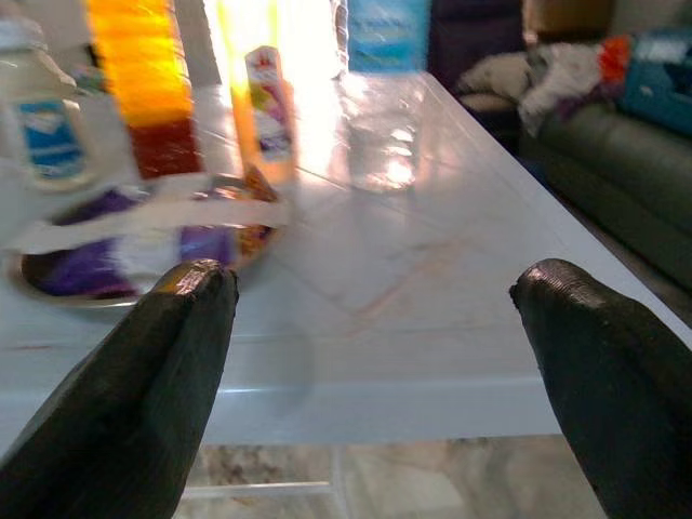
Query: How big is the blue label at pixel (x=54, y=148) along its longest side (centimetres)? Digits only.
Result: 6.4
Query: distance from camera to the blue label at pixel (x=54, y=148) (centimetres)? Digits only.
Result: 38.0
